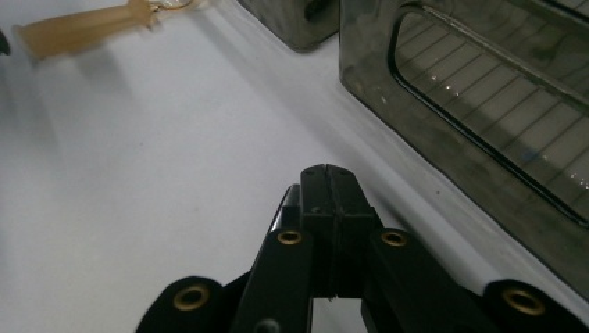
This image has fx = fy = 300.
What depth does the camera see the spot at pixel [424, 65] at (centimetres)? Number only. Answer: 15.3
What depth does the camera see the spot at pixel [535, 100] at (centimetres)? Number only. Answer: 13.7
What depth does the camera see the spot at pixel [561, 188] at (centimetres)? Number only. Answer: 11.8
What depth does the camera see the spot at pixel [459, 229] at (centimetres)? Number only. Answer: 11.7
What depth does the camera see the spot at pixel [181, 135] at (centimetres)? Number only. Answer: 15.5
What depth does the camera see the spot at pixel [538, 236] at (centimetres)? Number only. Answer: 10.0
